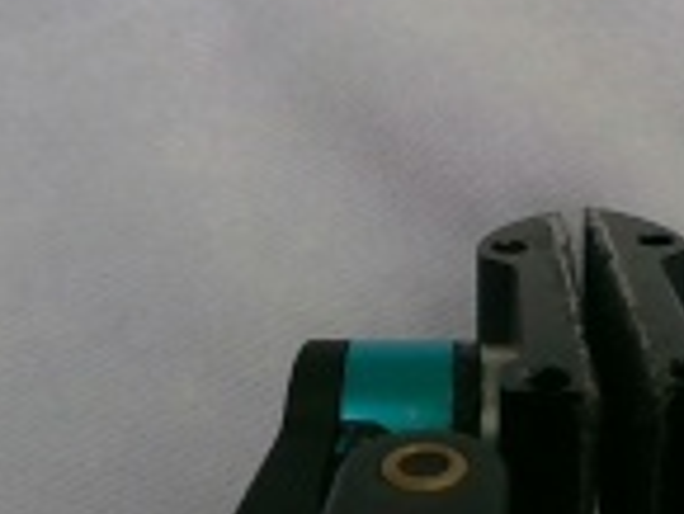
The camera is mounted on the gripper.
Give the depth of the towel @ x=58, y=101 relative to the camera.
Roughly 5.4 in
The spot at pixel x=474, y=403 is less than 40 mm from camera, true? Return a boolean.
False
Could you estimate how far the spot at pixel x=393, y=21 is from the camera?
Roughly 5.2 in
